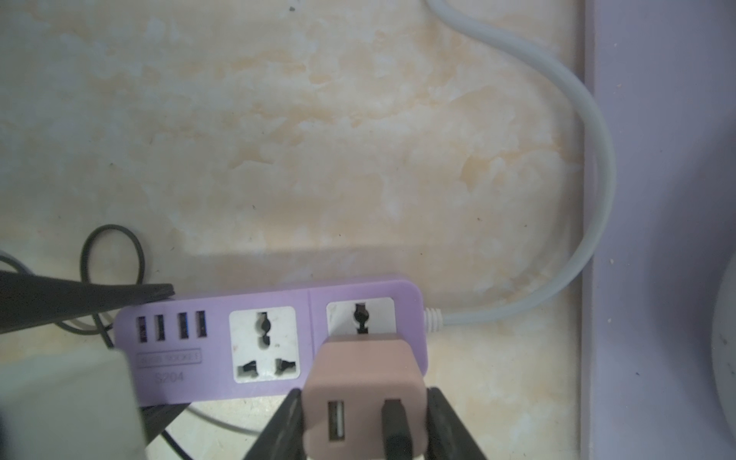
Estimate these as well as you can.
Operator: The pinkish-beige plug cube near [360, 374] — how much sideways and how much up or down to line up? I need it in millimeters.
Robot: left by 2 / up by 14
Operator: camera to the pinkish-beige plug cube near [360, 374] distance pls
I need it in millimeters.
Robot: 82
